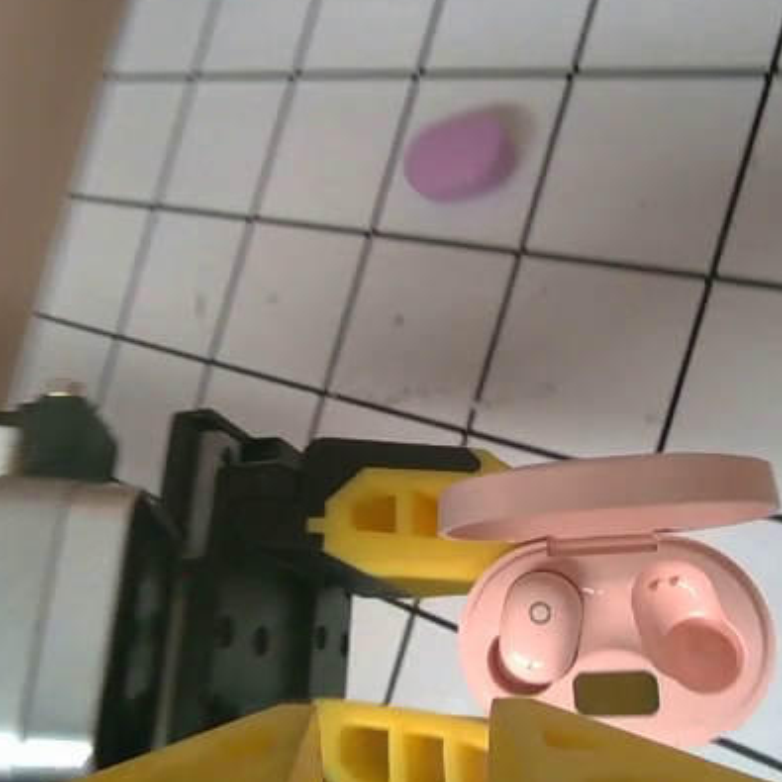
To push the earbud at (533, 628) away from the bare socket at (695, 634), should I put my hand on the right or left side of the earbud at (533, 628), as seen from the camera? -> Right.
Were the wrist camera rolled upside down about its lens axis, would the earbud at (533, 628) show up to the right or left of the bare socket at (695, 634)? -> Right.
